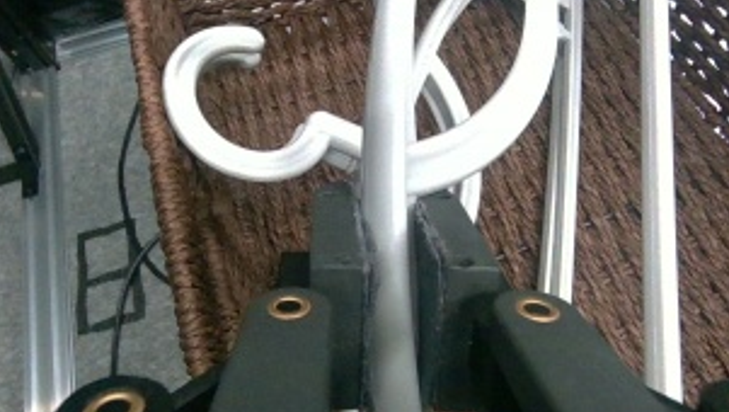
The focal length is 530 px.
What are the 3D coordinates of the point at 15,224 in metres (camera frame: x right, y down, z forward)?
(-0.684, 0.036, 0.989)

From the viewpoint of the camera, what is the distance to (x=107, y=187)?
1.027m

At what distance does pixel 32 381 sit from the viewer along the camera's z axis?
866 mm

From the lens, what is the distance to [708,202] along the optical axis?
0.267 metres

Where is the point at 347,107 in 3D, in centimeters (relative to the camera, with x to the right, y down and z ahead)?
(-1.0, -5.6, 29.6)

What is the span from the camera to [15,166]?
1041 mm

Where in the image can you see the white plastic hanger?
(391, 119)

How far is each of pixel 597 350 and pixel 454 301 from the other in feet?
0.065

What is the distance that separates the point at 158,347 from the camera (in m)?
0.898

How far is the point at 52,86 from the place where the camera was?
44.34 inches

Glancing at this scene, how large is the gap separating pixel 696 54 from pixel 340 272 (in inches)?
11.30

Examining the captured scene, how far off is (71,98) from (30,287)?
43.1cm

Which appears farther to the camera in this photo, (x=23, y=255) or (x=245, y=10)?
(x=23, y=255)

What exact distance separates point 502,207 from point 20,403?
0.931 m

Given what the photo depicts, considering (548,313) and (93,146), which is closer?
(548,313)

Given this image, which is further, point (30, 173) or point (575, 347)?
point (30, 173)

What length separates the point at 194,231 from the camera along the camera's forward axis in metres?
0.158

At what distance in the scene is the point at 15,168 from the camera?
40.91 inches
